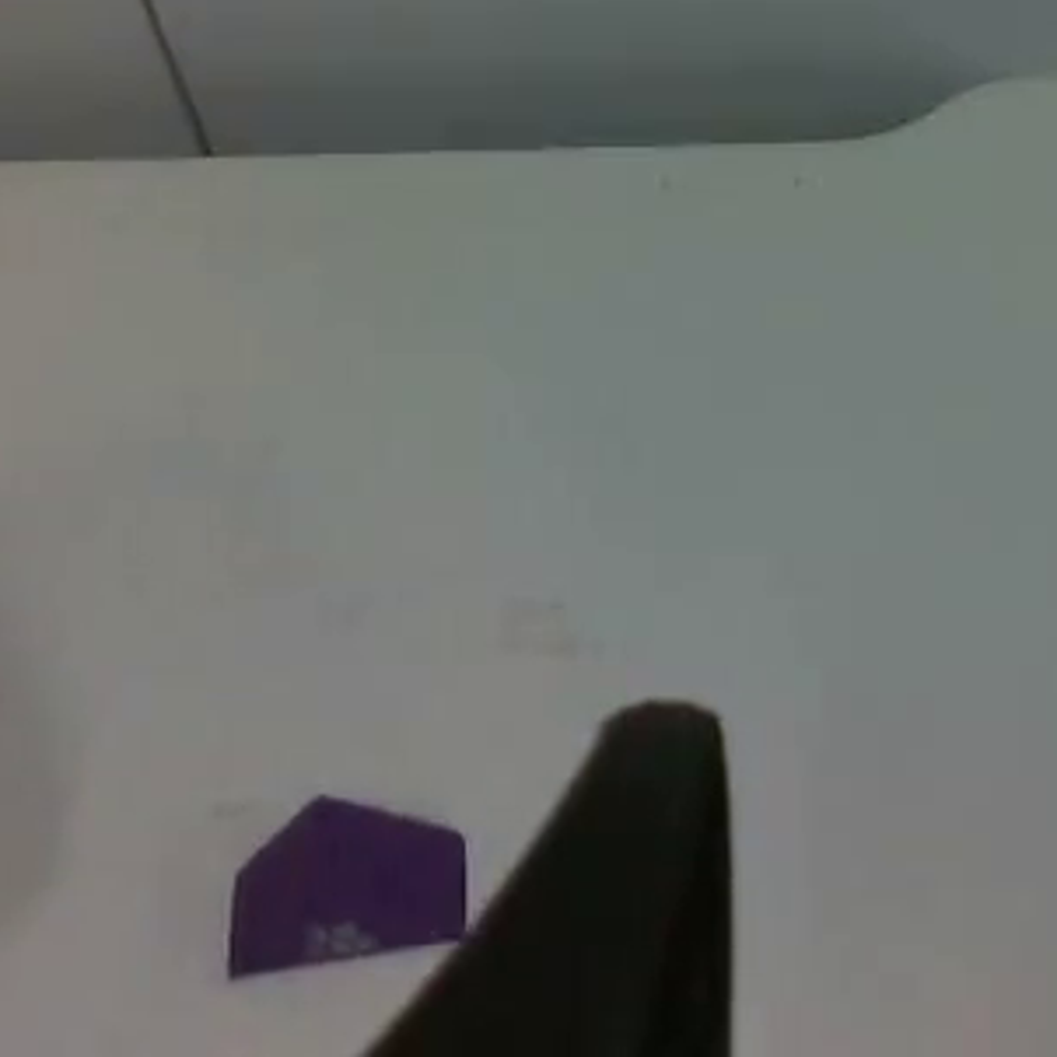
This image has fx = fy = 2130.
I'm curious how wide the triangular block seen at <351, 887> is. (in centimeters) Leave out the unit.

5.8

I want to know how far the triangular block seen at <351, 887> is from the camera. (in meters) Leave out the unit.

0.532

